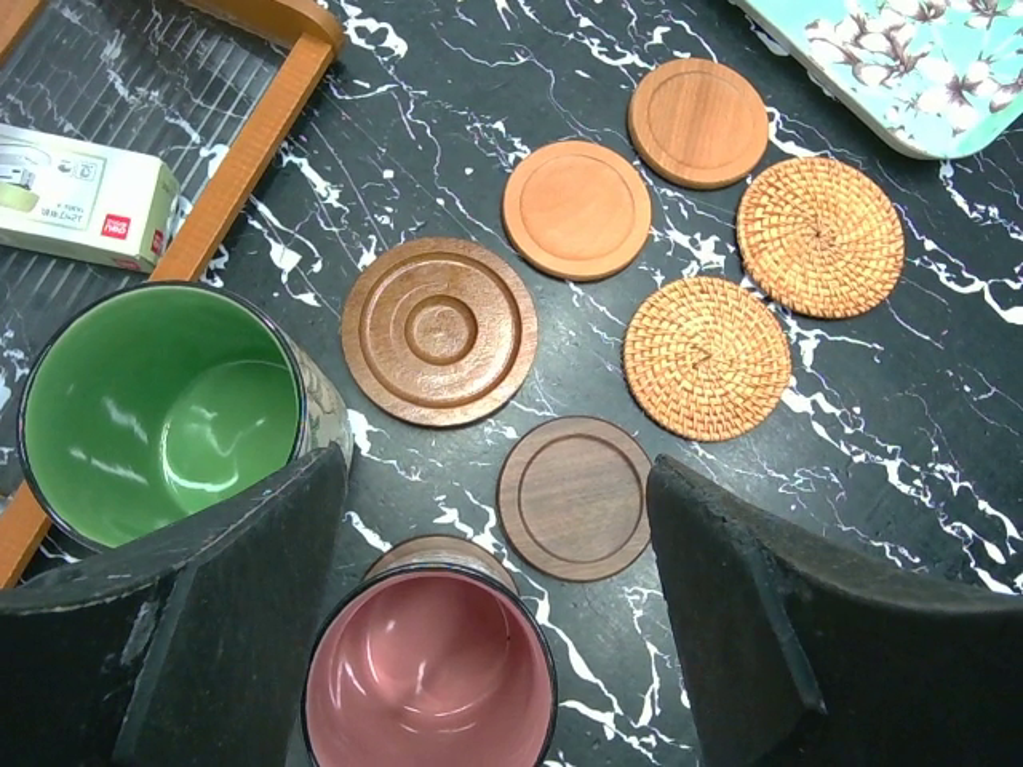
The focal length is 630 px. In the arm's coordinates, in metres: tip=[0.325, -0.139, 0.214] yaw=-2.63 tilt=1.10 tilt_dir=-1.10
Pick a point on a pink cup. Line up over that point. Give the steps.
Pink cup: at (432, 670)
Spot straight below the gripper: (465, 505)
Gap right in the image ≈ -0.015 m
Gap up in the image ≈ -0.083 m
Image right, in the arm's axes = (cos(yaw), sin(yaw)) = (cos(-2.63), sin(-2.63)) = (-0.872, -0.490)
Image up, in the arm's axes = (-sin(yaw), cos(yaw)) = (0.490, -0.872)
Move = gap right × image right + gap up × image up = -0.015 × (-0.872, -0.490) + (-0.083) × (0.490, -0.872) = (-0.028, 0.080) m
New position = tip + move = (0.325, -0.139) + (-0.028, 0.080) = (0.297, -0.059) m
Distance to move = √((-0.028)² + 0.080²) = 0.085 m
Lined up to begin with (within 0.02 m)? 0.085 ≥ 0.02, so no
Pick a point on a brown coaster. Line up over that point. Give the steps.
Brown coaster: at (573, 475)
Spot straight below the gripper: (465, 505)
Gap right in the image ≈ 0.059 m
Gap up in the image ≈ 0.016 m
Image right, in the arm's axes = (cos(yaw), sin(yaw)) = (cos(-2.63), sin(-2.63)) = (-0.872, -0.490)
Image up, in the arm's axes = (-sin(yaw), cos(yaw)) = (0.490, -0.872)
Move = gap right × image right + gap up × image up = 0.059 × (-0.872, -0.490) + 0.016 × (0.490, -0.872) = (-0.044, -0.043) m
New position = tip + move = (0.325, -0.139) + (-0.044, -0.043) = (0.281, -0.182) m
Distance to move = √((-0.044)² + (-0.043)²) = 0.062 m
Lined up to begin with (within 0.02 m)? 0.062 ≥ 0.02, so no
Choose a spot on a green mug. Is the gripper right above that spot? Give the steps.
Green mug: at (168, 398)
Spot straight below the gripper: (465, 505)
Gap right in the image ≈ -0.149 m
Gap up in the image ≈ 0.048 m
Image right, in the arm's axes = (cos(yaw), sin(yaw)) = (cos(-2.63), sin(-2.63)) = (-0.872, -0.490)
Image up, in the arm's axes = (-sin(yaw), cos(yaw)) = (0.490, -0.872)
Move = gap right × image right + gap up × image up = -0.149 × (-0.872, -0.490) + 0.048 × (0.490, -0.872) = (0.153, 0.031) m
New position = tip + move = (0.325, -0.139) + (0.153, 0.031) = (0.478, -0.108) m
Distance to move = √(0.153² + 0.031²) = 0.156 m
Lined up (within 0.02 m)? 0.156 ≥ 0.02, so no
